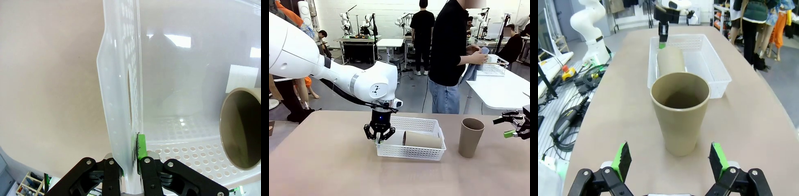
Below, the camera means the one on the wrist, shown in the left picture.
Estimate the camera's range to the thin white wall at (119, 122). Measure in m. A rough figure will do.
About 0.08 m
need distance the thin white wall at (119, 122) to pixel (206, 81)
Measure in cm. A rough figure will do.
About 14 cm
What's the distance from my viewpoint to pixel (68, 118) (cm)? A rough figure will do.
About 22 cm
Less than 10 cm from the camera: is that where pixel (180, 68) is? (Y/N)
N
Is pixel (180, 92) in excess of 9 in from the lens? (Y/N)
N
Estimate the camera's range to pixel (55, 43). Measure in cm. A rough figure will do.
About 16 cm
